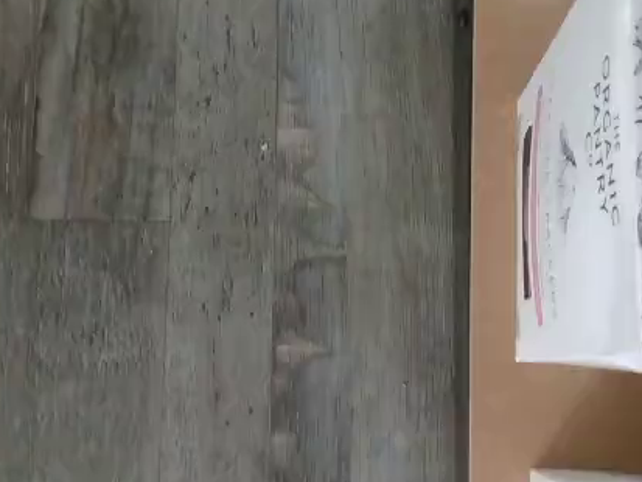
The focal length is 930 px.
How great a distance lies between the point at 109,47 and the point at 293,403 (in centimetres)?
20.9

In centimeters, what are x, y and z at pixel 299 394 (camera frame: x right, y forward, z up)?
(-1.1, 47.6, -7.8)

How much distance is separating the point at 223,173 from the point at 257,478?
156 millimetres

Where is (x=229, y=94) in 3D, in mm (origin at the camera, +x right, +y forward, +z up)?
(-48, 494, 77)

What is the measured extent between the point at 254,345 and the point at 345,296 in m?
0.053

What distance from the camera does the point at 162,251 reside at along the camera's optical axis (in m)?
0.486

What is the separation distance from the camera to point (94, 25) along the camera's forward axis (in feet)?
1.641

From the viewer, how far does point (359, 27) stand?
19.51 inches

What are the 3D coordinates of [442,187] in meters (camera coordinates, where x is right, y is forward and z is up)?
(0.063, 0.486, 0.028)

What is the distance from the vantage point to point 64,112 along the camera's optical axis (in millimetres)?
495

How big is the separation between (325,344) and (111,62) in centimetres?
18.6

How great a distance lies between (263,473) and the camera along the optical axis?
1.549ft

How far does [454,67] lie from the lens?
49.2 centimetres

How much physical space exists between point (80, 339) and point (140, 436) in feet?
0.189

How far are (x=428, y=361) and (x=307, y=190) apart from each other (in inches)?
4.26

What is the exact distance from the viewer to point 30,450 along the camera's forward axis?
1.563ft

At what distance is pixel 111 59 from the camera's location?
0.498m

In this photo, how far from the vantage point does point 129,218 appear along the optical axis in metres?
0.489
